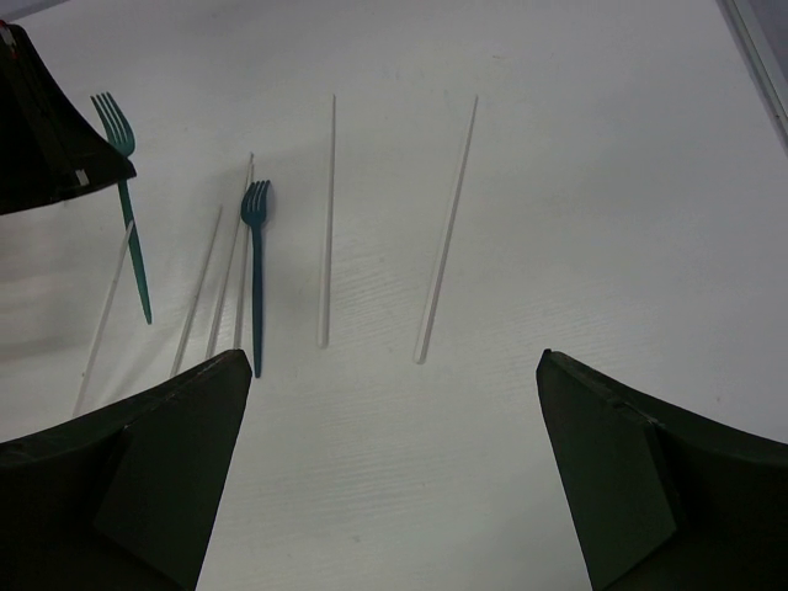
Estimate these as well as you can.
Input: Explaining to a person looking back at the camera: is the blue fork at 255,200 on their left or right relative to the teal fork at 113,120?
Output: left
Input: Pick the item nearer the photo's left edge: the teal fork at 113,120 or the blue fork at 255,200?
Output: the teal fork
